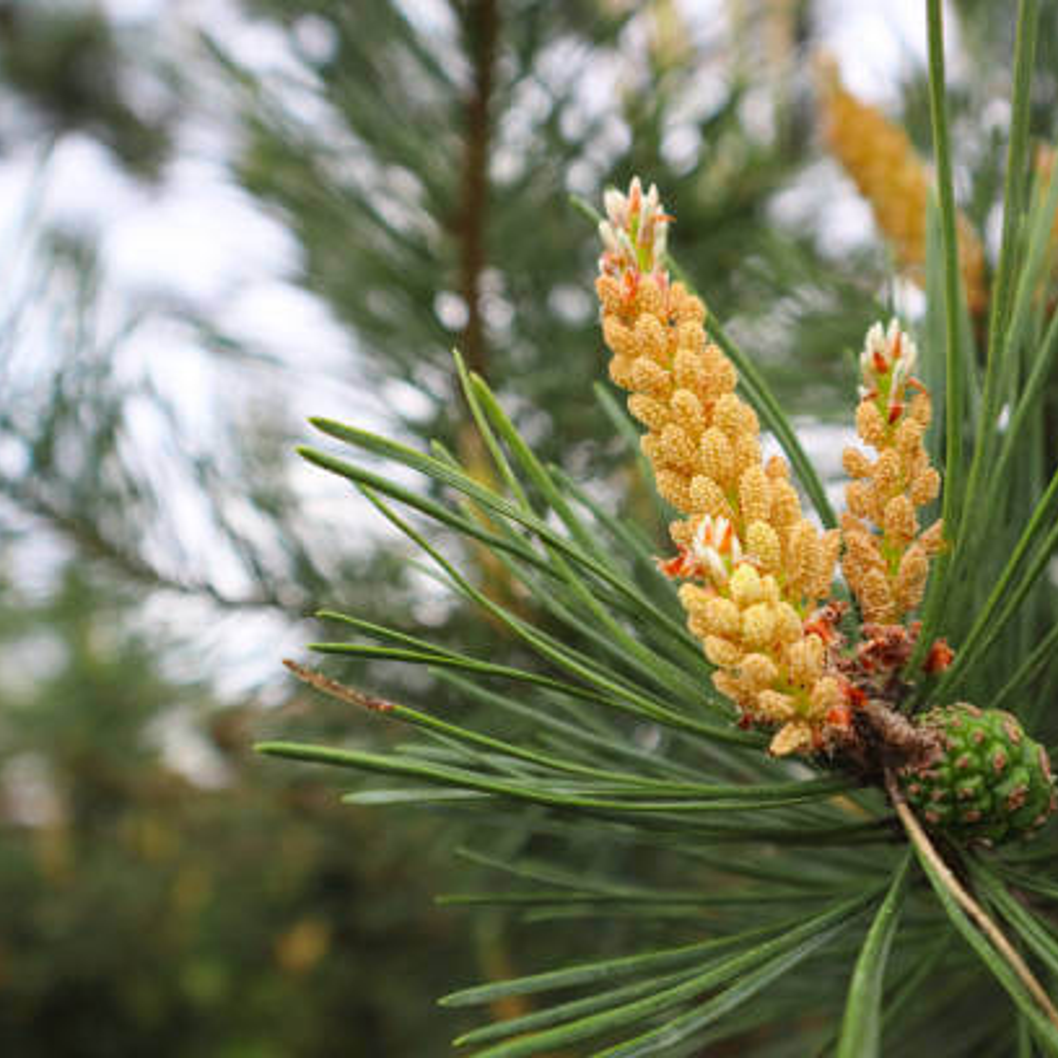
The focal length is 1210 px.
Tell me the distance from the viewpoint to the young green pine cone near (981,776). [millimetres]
around 158 mm
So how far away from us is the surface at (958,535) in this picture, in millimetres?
around 159 mm
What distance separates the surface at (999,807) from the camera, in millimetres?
around 160 mm
